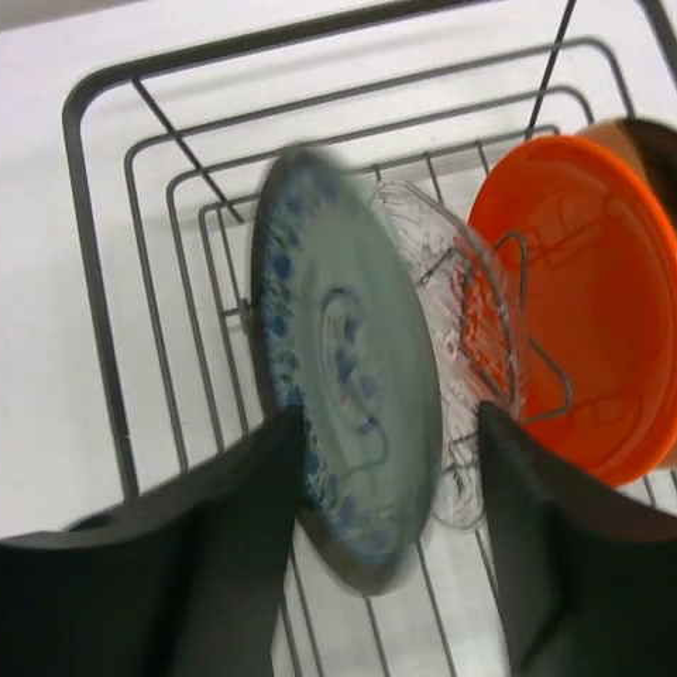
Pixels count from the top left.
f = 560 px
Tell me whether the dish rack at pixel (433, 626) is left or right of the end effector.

right

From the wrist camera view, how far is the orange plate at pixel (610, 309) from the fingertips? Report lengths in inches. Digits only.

4.2

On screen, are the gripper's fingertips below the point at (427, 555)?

no

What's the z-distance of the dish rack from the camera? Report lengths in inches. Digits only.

11.4

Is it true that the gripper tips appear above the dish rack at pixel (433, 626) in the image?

yes

